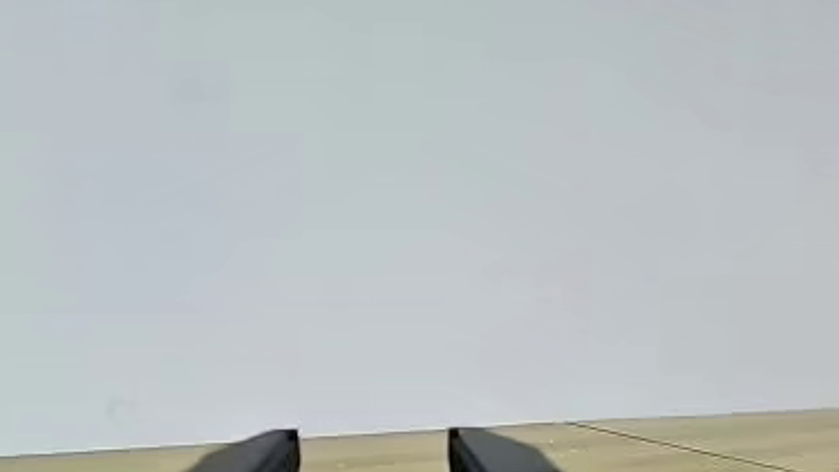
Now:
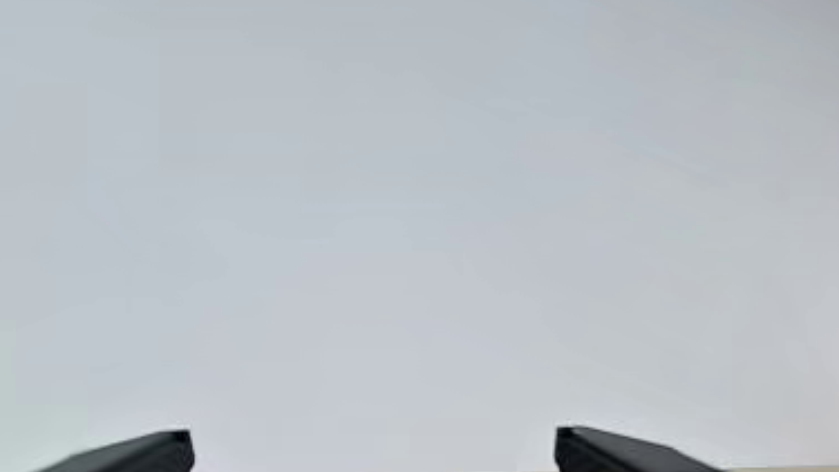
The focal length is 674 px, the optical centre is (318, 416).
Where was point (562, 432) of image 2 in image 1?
on the gripper
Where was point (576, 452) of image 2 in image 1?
on the gripper
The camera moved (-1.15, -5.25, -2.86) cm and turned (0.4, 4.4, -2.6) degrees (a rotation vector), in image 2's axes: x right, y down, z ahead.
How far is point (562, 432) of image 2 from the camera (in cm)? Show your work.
In image 1: it moves with the camera, so can't triangulate
Depth ~ 9.8 cm
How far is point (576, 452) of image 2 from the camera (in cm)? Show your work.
In image 1: it moves with the camera, so can't triangulate
Depth ~ 9.2 cm
